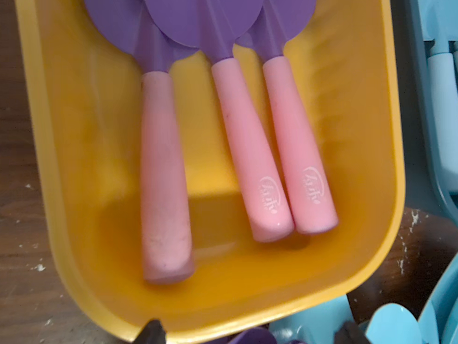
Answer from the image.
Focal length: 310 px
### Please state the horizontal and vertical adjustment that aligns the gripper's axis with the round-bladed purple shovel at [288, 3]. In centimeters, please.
right 2.6 centimeters / up 7.0 centimeters

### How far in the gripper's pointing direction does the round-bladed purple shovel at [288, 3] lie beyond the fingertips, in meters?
0.145 meters

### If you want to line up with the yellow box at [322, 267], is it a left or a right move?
right

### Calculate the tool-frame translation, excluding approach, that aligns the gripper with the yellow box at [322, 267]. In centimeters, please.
right 4.0 centimeters / down 4.1 centimeters

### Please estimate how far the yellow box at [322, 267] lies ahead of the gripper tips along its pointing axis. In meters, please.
0.055 meters

